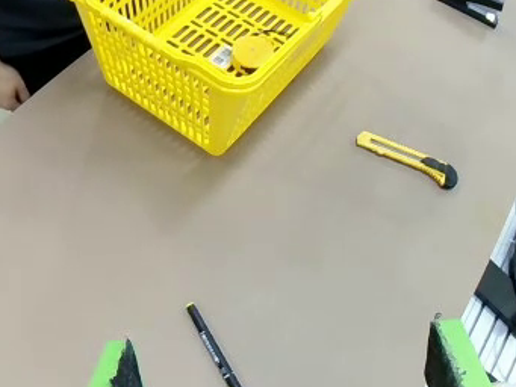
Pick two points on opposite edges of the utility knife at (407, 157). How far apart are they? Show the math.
Physical span ≈ 14.6 cm
Endpoints: (358, 133), (456, 181)
Span in the image = √((456 - 358)² + (181 - 133)²) = 109 px
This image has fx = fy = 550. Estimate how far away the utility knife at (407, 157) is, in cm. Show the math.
Depth = focal length × physical span / span in the image = 550 × 14.6 / 109 = 73.7 cm
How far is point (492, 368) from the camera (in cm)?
72.2
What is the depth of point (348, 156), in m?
0.697
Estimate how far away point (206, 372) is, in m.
0.538
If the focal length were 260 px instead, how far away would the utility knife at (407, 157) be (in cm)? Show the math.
Depth = focal length × physical span / span in the image = 260 × 14.6 / 109 = 34.8 cm
